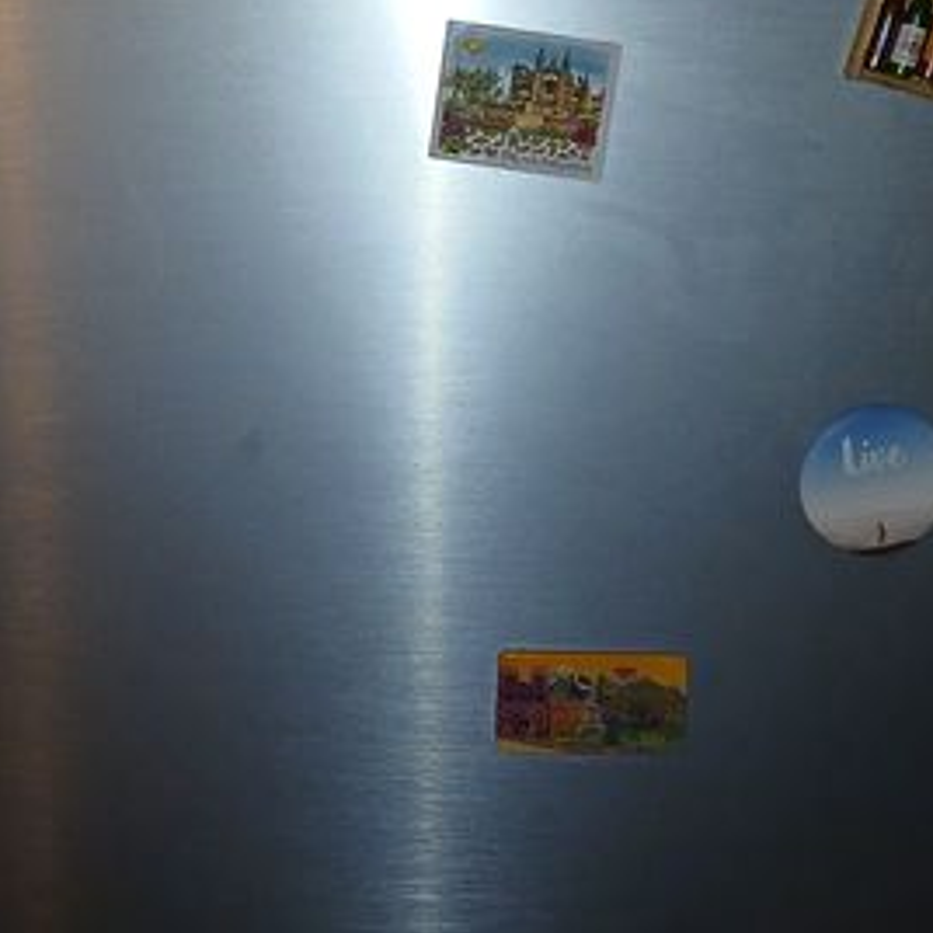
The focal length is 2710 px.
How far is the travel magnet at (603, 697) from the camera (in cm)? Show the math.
Edge pixels: (494, 702), (688, 706)
Real span ≈ 8.1 cm
Apparent span = √((688 - 494)² + (706 - 702)²) = 194 px
Depth = focal length · real span / apparent span = 2710 · 8.1 / 194 = 113.1 cm
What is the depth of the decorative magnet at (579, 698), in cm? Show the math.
Edge pixels: (494, 702), (688, 706)
Real span ≈ 8.1 cm
Apparent span = √((688 - 494)² + (706 - 702)²) = 194 px
Depth = focal length · real span / apparent span = 2710 · 8.1 / 194 = 113.1 cm
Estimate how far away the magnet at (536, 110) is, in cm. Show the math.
Edge pixels: (436, 89), (611, 114)
Real span ≈ 6.9 cm
Apparent span = √((611 - 436)² + (114 - 89)²) = 177 px
Depth = focal length · real span / apparent span = 2710 · 6.9 / 177 = 105.6 cm
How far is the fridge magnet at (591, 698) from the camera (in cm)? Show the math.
Edge pixels: (494, 702), (688, 706)
Real span ≈ 8.1 cm
Apparent span = √((688 - 494)² + (706 - 702)²) = 194 px
Depth = focal length · real span / apparent span = 2710 · 8.1 / 194 = 113.1 cm
